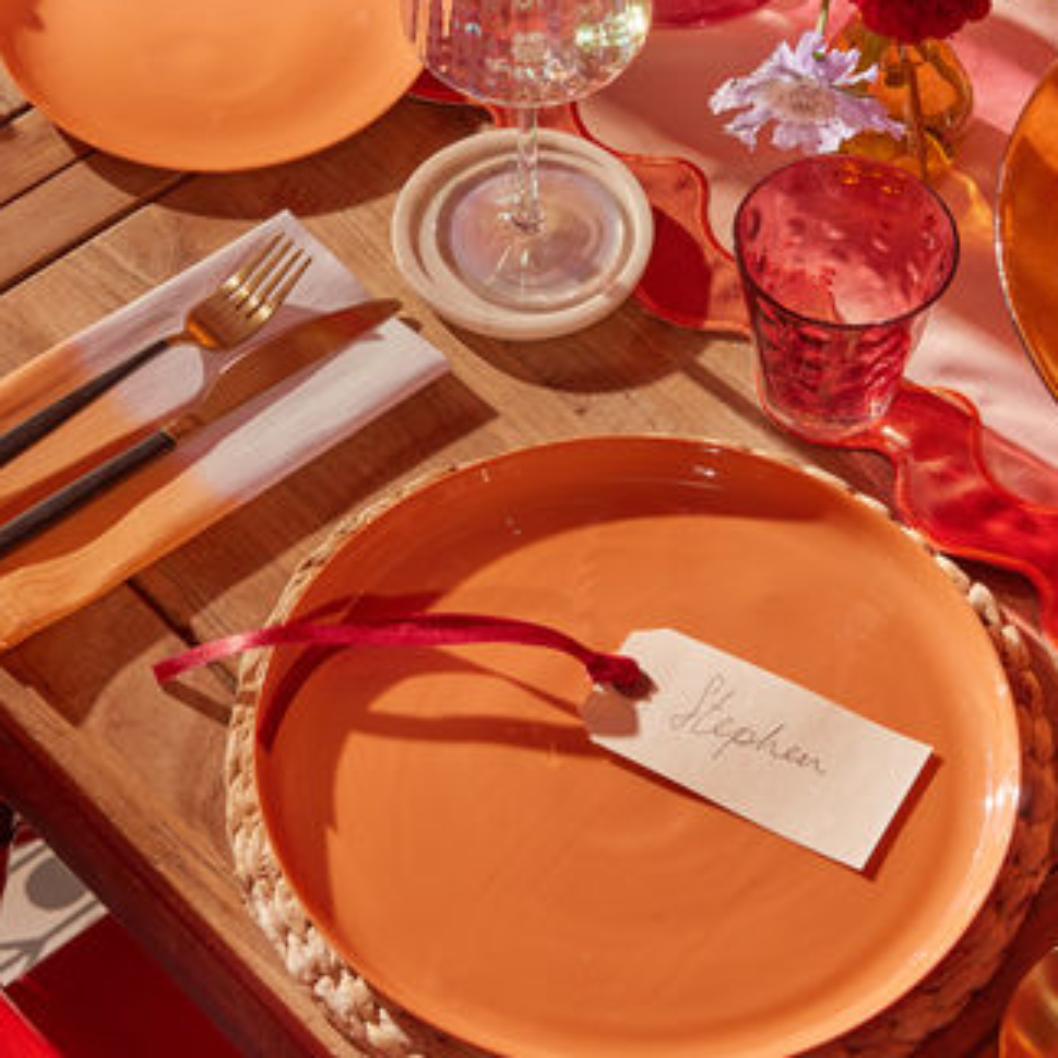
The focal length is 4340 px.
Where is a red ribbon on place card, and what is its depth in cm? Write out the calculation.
Pixel: (417, 633)
Edges: (155, 666), (646, 679)
Size in the image = √((646 - 155)² + (679 - 666)²) = 491 px
Physical size ≈ 16.8 cm
Depth = focal length × physical size / size in the image = 4340 × 16.8 / 491 = 148.5 cm
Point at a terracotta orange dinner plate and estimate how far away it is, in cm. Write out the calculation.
Pixel: (591, 836)
Edges: (257, 777), (1017, 751)
Size in the image = √((1017 - 257)² + (777 - 751)²) = 760 px
Physical size ≈ 25.6 cm
Depth = focal length × physical size / size in the image = 4340 × 25.6 / 760 = 146.2 cm
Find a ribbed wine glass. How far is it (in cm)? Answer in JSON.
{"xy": [525, 31], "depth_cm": 150.2}
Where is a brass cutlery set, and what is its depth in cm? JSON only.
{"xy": [204, 407], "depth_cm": 156.2}
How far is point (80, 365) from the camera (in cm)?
156.6
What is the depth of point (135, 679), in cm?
149.2
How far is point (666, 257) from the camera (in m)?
1.616
